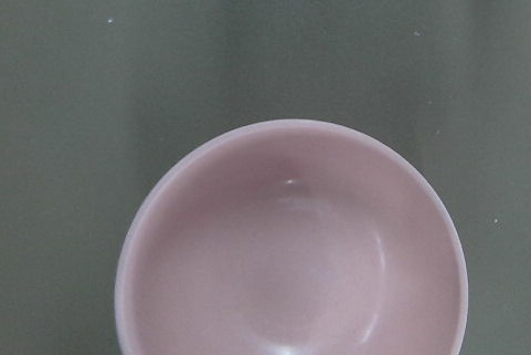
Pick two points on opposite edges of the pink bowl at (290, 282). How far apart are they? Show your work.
True size ≈ 12.1 cm
Edge pixels: (118, 267), (465, 267)
Apparent size = 465 − 118 = 347 px
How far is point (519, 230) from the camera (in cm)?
24.0
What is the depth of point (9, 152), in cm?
22.3
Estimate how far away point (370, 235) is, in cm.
21.9
